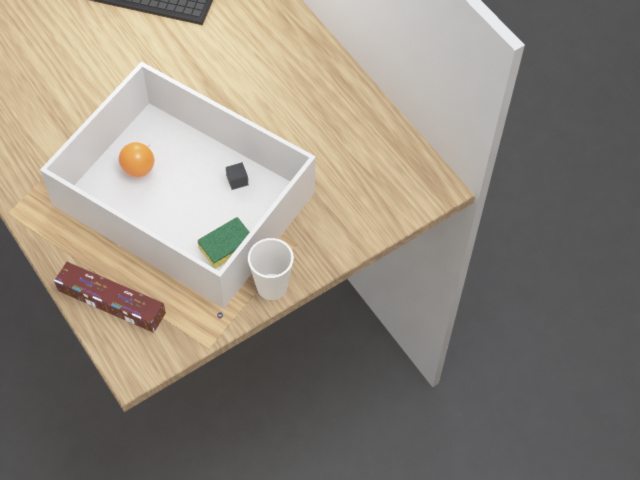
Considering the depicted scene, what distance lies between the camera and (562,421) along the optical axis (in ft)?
9.663

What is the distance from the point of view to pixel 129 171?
2173 mm

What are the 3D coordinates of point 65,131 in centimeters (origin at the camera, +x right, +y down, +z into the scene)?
(-50.4, -21.5, 227.2)

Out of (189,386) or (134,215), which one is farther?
(189,386)

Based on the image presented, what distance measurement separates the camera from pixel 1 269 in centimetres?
315.0

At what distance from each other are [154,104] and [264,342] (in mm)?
947

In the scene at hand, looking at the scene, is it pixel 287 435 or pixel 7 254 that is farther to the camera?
pixel 7 254

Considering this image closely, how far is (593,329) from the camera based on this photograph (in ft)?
10.103

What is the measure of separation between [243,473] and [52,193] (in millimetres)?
1037

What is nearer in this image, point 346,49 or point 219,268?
point 219,268

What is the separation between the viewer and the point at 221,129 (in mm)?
2213

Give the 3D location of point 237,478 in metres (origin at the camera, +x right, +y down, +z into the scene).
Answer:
(-0.205, 0.594, 2.858)

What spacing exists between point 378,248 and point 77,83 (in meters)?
0.713

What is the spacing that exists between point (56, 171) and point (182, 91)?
0.925 ft

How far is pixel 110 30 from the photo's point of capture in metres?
2.405

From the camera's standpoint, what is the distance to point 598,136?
3.402 meters

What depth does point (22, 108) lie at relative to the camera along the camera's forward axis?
7.545ft
